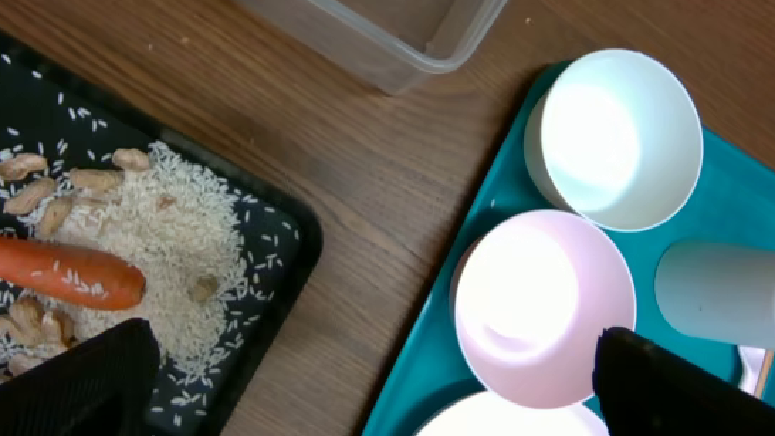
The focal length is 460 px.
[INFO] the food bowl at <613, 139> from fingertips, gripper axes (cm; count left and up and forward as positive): [-17.8, -5.2, 25.5]
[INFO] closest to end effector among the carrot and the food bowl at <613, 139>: carrot
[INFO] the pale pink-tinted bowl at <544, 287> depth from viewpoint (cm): 32.4
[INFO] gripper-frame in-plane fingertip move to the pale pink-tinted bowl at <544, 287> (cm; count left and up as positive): [-11.7, -13.7]
